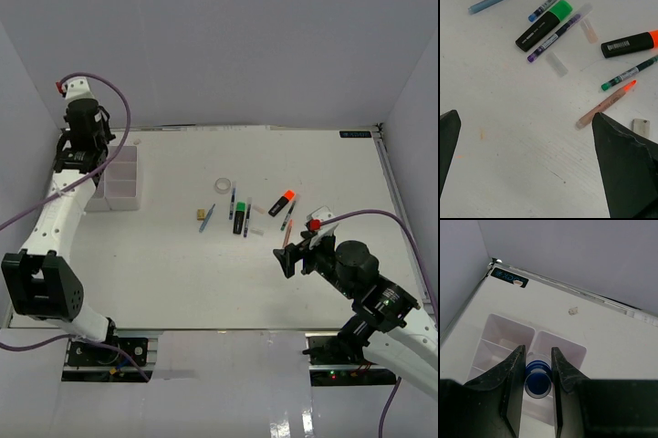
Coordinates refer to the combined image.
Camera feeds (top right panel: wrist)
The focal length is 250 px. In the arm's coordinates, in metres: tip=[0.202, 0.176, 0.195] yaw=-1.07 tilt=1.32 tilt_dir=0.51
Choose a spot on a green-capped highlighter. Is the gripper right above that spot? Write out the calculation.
Green-capped highlighter: at (543, 25)
Spot straight below the gripper: (534, 164)
Gap right in the image ≈ 0.012 m
Gap up in the image ≈ 0.200 m
Image right, in the arm's axes = (cos(yaw), sin(yaw)) = (cos(-1.07), sin(-1.07)) = (0.480, -0.877)
Image up, in the arm's axes = (-sin(yaw), cos(yaw)) = (0.877, 0.480)
Move = gap right × image right + gap up × image up = 0.012 × (0.480, -0.877) + 0.200 × (0.877, 0.480) = (0.181, 0.085) m
Target = tip + move = (0.202, 0.176) + (0.181, 0.085) = (0.383, 0.261) m
Length of the move = √(0.181² + 0.085²) = 0.200 m
Lined up (within 0.02 m)? 0.200 ≥ 0.02, so no
